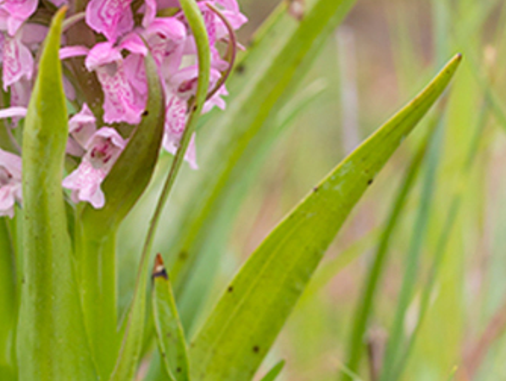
Question: How wide does the hand have to open to take the green stem located at [97, 293] in m?
Answer: 0.005 m

